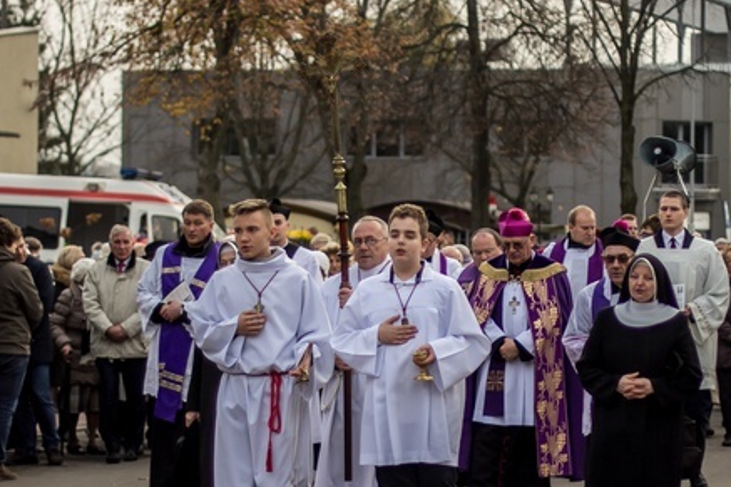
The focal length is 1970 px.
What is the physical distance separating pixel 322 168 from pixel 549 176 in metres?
7.89

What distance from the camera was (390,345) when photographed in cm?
956

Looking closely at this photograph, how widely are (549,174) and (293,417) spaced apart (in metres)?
58.4

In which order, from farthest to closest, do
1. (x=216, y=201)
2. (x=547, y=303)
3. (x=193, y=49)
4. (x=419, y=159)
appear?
(x=419, y=159) > (x=216, y=201) > (x=193, y=49) > (x=547, y=303)

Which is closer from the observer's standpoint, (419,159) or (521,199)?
(521,199)

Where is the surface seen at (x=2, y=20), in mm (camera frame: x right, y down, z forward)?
(-9889, -6059, 54029)

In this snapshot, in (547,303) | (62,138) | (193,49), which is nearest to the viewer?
(547,303)

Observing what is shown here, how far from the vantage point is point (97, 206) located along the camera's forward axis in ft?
101

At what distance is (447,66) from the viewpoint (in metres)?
41.0

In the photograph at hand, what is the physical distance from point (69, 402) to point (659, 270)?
8030 mm

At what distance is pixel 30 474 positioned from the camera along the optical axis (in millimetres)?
15679

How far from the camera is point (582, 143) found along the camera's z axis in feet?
155

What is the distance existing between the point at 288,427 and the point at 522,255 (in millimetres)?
3719

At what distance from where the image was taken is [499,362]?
13.0 m

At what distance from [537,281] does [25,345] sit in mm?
4575

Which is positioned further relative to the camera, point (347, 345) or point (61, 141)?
point (61, 141)

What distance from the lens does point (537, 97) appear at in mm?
40577

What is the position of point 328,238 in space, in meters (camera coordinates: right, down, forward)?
(-0.34, -0.05, 18.31)

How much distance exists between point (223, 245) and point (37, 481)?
3641 mm

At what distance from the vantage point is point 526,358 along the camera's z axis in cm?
1283

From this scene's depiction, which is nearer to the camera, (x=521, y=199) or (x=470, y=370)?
(x=470, y=370)

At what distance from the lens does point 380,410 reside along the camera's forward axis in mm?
9429

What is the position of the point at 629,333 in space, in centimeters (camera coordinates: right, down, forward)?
(138, 47, 1027)
